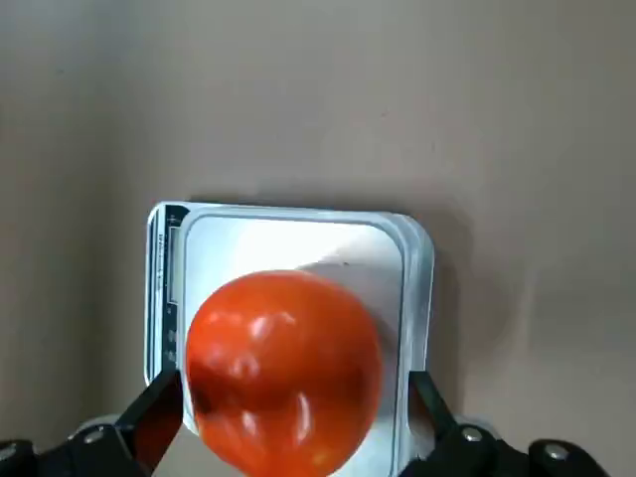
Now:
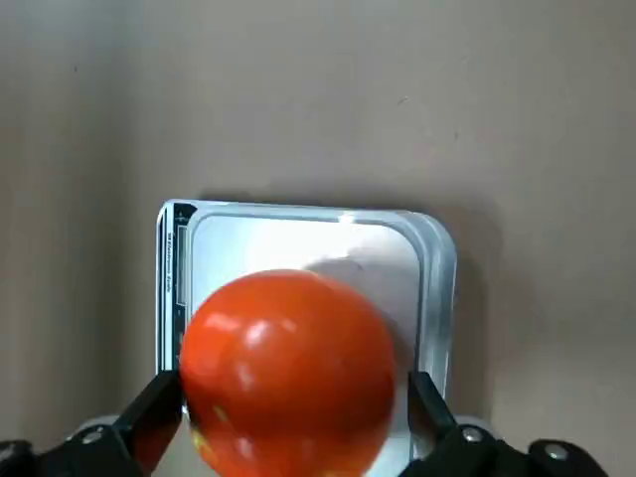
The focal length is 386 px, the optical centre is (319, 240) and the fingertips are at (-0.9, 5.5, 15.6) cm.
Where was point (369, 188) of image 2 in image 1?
[352, 192]
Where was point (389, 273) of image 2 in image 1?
[373, 270]
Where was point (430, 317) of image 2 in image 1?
[411, 310]
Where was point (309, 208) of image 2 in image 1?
[299, 209]
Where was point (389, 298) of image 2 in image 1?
[373, 293]
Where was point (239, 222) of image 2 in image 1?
[232, 222]
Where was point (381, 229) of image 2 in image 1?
[365, 229]
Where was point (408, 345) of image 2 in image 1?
[392, 335]
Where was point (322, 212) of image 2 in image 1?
[311, 213]
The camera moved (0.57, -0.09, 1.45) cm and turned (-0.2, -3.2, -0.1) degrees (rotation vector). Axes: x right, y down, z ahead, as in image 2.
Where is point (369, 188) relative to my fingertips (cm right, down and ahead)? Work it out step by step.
Match in image 1: (352, 192)
Lens distortion: small
With the camera's turn undone = (352, 192) rotated by (0.2, 3.2, 0.1) degrees = (374, 190)
Parallax in x = 374 - 369 = 5 px, too small to triangulate
Depth by eye ~ 20.5 cm
Right of the camera = (x - centre x) * depth / focal length = (369 - 319) * 20.5 / 386 = 2.7 cm
Down from the camera = (y - centre y) * depth / focal length = (188 - 240) * 20.5 / 386 = -2.8 cm
Offset = (right, down, depth) - fingertips = (2.7, -2.8, 20.5) - (-0.9, 5.5, 15.6) = (3.6, -8.3, 4.9) cm
Would closing now pinch that exact spot? no
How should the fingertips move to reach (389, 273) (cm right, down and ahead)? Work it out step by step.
Match in image 1: (373, 270)
Lens distortion: small
With the camera's turn undone = (373, 270) rotated by (0.2, 3.2, 0.1) degrees = (395, 269)
Parallax in x = 395 - 389 = 6 px, too small to triangulate
Depth by eye ~ 16.4 cm
Right of the camera = (x - centre x) * depth / focal length = (389 - 319) * 16.4 / 386 = 3.0 cm
Down from the camera = (y - centre y) * depth / focal length = (273 - 240) * 16.4 / 386 = 1.4 cm
Offset = (right, down, depth) - fingertips = (3.0, 1.4, 16.4) - (-0.9, 5.5, 15.6) = (3.9, -4.1, 0.8) cm
Would closing now pinch that exact spot? no
